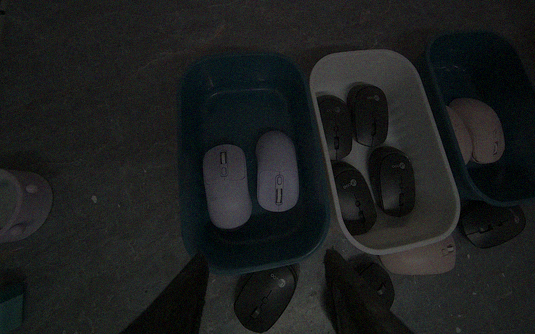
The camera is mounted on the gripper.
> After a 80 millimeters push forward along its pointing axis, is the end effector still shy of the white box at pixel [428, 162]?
yes
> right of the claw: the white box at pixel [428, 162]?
yes
